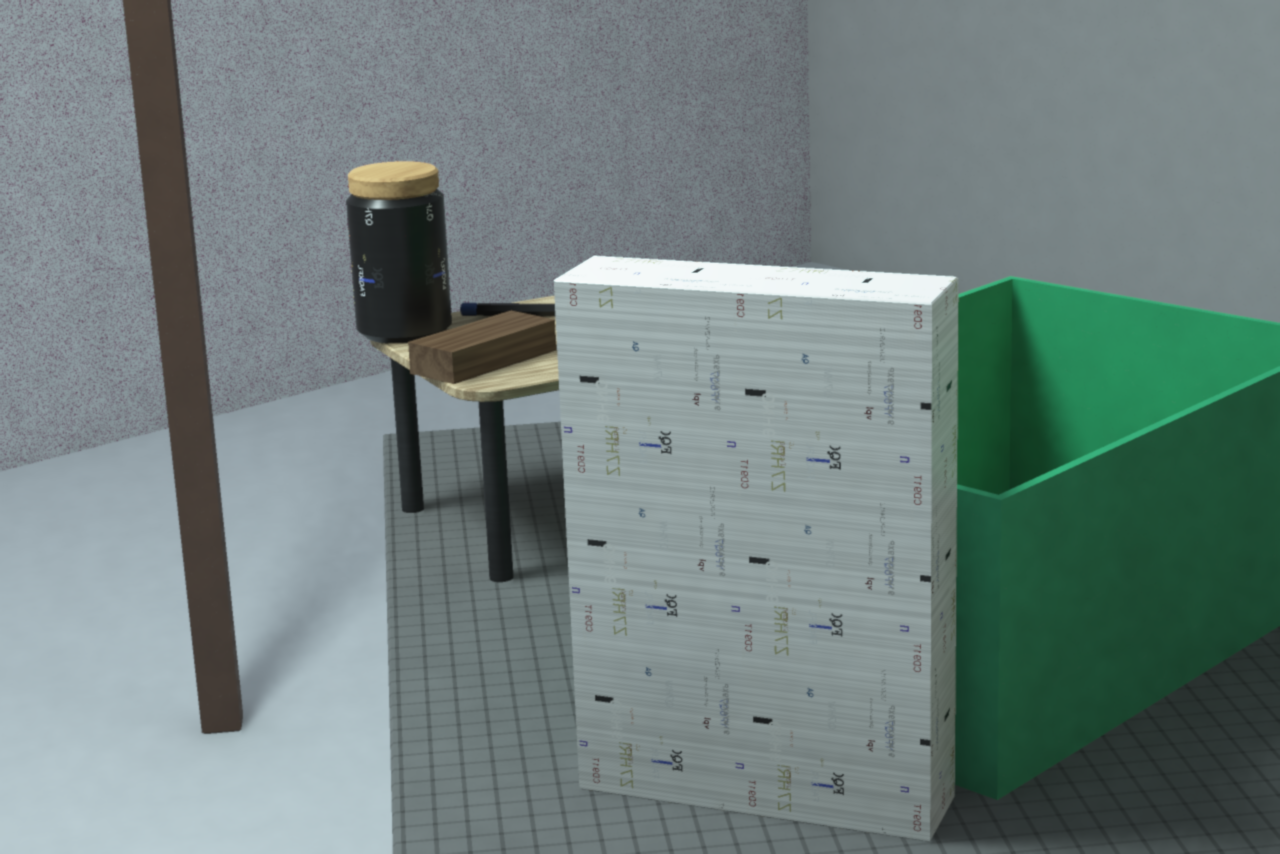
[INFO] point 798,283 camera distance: 1.10 meters
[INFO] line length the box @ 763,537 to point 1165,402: 0.47 meters
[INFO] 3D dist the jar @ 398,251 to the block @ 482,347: 0.11 meters
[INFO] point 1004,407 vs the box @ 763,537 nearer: the box @ 763,537
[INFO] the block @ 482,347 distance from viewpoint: 1.48 meters
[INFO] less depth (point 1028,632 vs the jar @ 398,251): point 1028,632
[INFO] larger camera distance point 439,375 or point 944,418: point 439,375
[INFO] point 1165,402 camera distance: 1.49 meters
